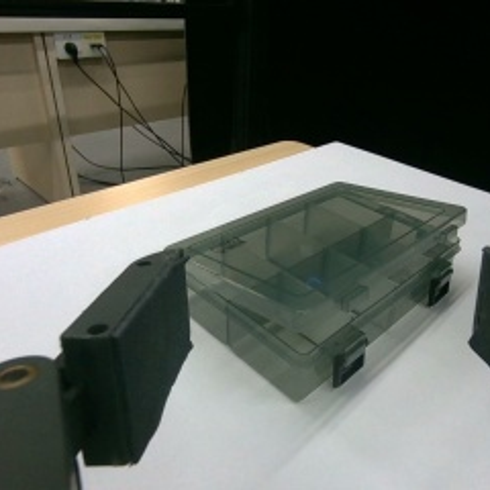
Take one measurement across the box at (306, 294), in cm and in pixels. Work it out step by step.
True size ≈ 20.8 cm
Endpoints: (208, 332), (459, 238)
Apparent size = √((459 − 208)² + (332 − 238)²) = 268 px
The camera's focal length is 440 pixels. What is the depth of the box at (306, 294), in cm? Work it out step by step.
Depth = focal length × true size / apparent size = 440 × 20.8 / 268 = 34.1 cm
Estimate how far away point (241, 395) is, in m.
0.261
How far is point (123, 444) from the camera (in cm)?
7.1
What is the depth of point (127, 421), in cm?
7.0
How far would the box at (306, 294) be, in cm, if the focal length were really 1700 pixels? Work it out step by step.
Depth = focal length × true size / apparent size = 1700 × 20.8 / 268 = 131.9 cm
